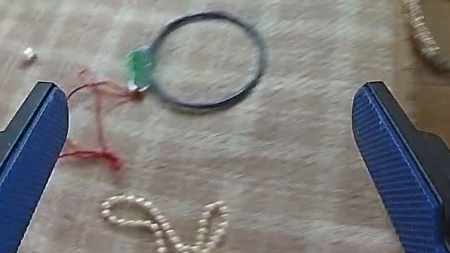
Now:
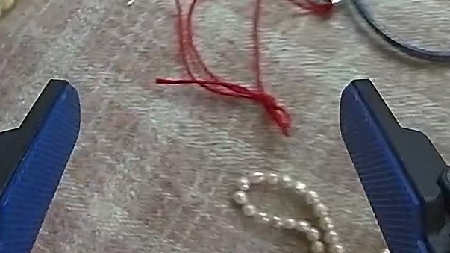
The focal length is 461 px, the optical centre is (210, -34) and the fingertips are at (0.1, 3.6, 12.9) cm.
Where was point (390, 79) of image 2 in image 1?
[185, 126]
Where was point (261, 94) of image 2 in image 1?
[107, 153]
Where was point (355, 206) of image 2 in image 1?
[177, 206]
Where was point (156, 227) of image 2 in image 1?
[66, 242]
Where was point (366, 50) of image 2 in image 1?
[166, 112]
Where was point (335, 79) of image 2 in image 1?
[149, 134]
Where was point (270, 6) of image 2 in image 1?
[105, 101]
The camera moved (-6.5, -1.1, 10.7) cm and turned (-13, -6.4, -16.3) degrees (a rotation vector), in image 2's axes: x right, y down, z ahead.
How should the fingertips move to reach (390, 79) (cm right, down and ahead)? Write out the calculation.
Match in image 1: (185, 126)
Lens distortion: too large to triangulate
Estimated depth ≈ 14.8 cm
Right of the camera ≈ 6.3 cm
Down from the camera ≈ 3.9 cm
From the fingertips = (right, down, depth) - fingertips = (6.3, 3.9, 14.8) - (0.1, 3.6, 12.9) = (6.2, 0.3, 1.9) cm
Between the fingers? no
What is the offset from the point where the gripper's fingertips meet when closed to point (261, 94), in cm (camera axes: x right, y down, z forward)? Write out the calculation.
Match in image 1: (107, 153)
Lens distortion: too large to triangulate
Estimated depth ≈ 14.7 cm
Right of the camera = (x - centre x) · depth / focal length = (261 - 210) · 14.7 / 461 = 1.6 cm
Down from the camera = (y - centre y) · depth / focal length = (94 - (-34)) · 14.7 / 461 = 4.1 cm
From the fingertips = (right, down, depth) - fingertips = (1.6, 4.1, 14.7) - (0.1, 3.6, 12.9) = (1.5, 0.5, 1.8) cm
Between the fingers? no
